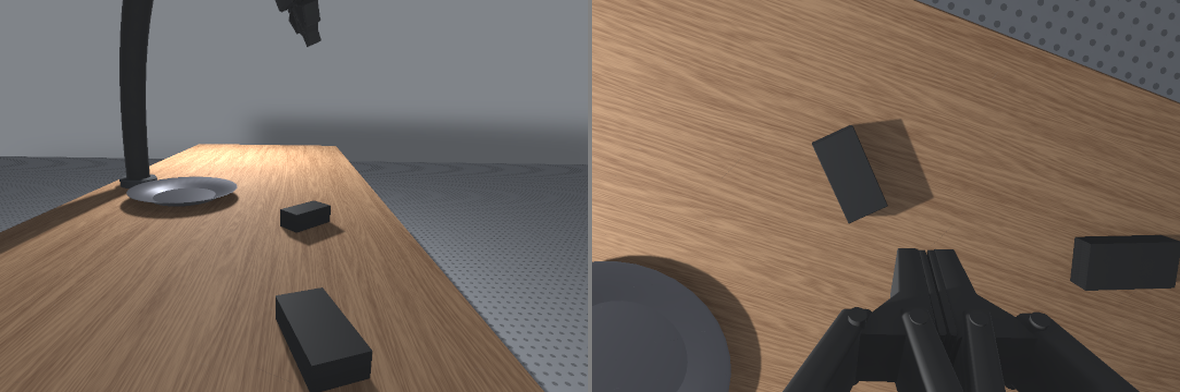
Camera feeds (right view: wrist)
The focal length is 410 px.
Looking down the gripper's axis, the fingertips are behind the plate at (611, 334) by 187 millimetres.
Checking the box at (849, 173) against the block at (1124, 263), the one nearer my gripper is the box.
Lining my fingers up with the plate at (611, 334) takes a sideways move of 269 millimetres to the left.
